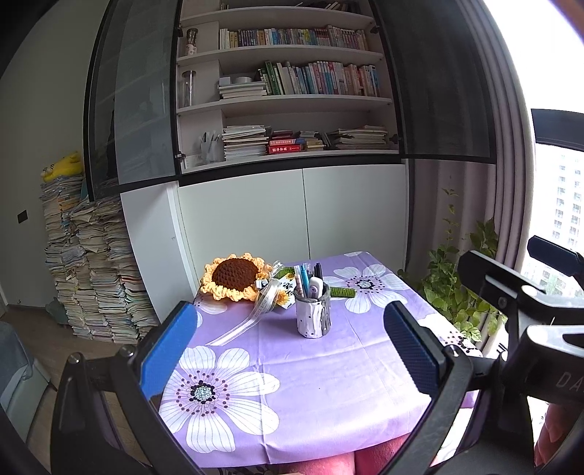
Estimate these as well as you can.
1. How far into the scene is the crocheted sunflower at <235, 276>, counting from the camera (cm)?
58.2 cm
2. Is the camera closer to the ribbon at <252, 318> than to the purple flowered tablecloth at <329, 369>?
no
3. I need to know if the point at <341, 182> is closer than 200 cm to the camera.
yes
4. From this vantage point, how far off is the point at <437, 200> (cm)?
88.6 cm
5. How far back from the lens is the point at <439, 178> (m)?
0.844 m
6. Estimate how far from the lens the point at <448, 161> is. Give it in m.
0.760 m
